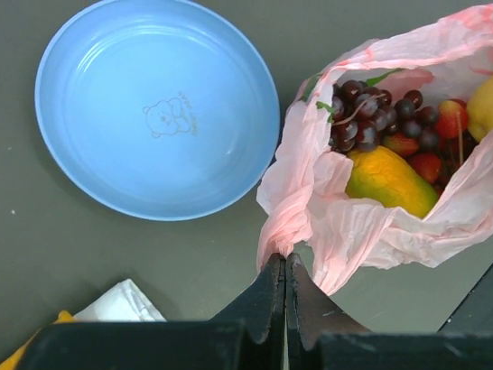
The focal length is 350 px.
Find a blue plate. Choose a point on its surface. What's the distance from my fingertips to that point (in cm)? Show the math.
Where the fingertips would meet: pixel (285, 262), depth ~ 14.9 cm
Blue plate: pixel (157, 104), depth ~ 32.2 cm
Ahead = object depth - fingertip depth = 32.2 - 14.9 = 17.3 cm
Right of the fingertips ~ -11.6 cm
Down from the fingertips ~ -12.3 cm
Distance = sqrt(ahead**2 + right**2 + down**2) = sqrt(17.3**2 + (-11.6)**2 + (-12.3)**2) = 24.2 cm
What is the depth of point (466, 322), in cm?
43.2
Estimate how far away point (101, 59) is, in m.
0.305
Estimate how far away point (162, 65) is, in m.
0.324
